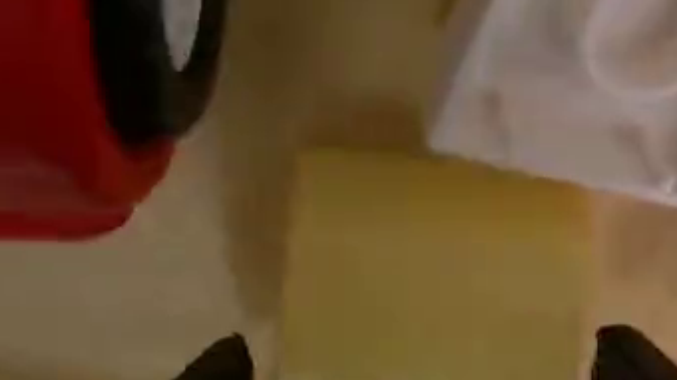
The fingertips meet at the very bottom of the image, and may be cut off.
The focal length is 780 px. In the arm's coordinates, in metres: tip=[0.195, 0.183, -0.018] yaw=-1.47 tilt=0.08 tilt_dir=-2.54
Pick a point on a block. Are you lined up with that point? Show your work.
Block: at (439, 285)
Spot straight below the gripper: (429, 373)
Error right in the picture ≈ 0.001 m
Error up in the picture ≈ 0.021 m
Picture right, in the arm's axes = (cos(yaw), sin(yaw)) = (cos(-1.47), sin(-1.47)) = (0.101, -0.995)
Picture up, in the arm's axes = (-sin(yaw), cos(yaw)) = (0.995, 0.101)
Move = error right * picture right + error up * picture up = 0.001 * (0.101, -0.995) + 0.021 * (0.995, 0.101) = (0.021, 0.001) m
New position = tip + move = (0.195, 0.183) + (0.021, 0.001) = (0.216, 0.184) m
Length of the move = sqrt(0.021^2 + 0.001^2) = 0.021 m
Lined up (within 0.02 m)? 0.021 >= 0.02, so no
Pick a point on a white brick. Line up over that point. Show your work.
White brick: at (548, 86)
Spot straight below the gripper: (429, 373)
Error right in the picture ≈ 0.012 m
Error up in the picture ≈ 0.040 m
Picture right, in the arm's axes = (cos(yaw), sin(yaw)) = (cos(-1.47), sin(-1.47)) = (0.101, -0.995)
Picture up, in the arm's axes = (-sin(yaw), cos(yaw)) = (0.995, 0.101)
Move = error right * picture right + error up * picture up = 0.012 * (0.101, -0.995) + 0.040 * (0.995, 0.101) = (0.041, -0.008) m
New position = tip + move = (0.195, 0.183) + (0.041, -0.008) = (0.236, 0.175) m
Length of the move = sqrt(0.041^2 + (-0.008)^2) = 0.042 m
Already lined up (within 0.02 m)? 0.042 >= 0.02, so no
